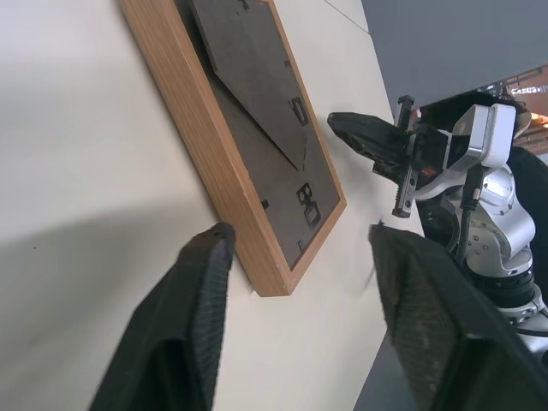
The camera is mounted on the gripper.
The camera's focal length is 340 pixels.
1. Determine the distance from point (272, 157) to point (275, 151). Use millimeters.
I get 5 millimeters.
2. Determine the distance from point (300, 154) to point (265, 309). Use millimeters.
I get 99 millimeters.
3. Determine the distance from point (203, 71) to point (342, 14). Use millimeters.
I get 390 millimeters.
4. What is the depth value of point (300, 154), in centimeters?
Around 21.9 centimeters.
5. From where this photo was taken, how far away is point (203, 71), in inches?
It's 5.9 inches away.
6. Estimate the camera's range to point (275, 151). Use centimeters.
Depth: 19.3 centimeters.
